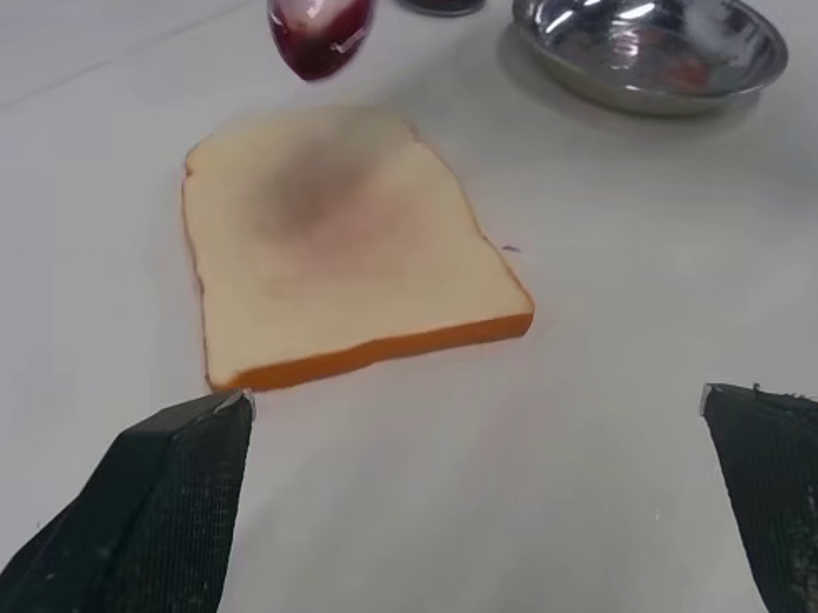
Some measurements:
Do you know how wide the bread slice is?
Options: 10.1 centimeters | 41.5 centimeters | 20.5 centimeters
10.1 centimeters
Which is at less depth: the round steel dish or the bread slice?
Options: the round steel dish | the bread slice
the bread slice
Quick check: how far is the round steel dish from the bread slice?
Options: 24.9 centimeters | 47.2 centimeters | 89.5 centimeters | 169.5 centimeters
24.9 centimeters
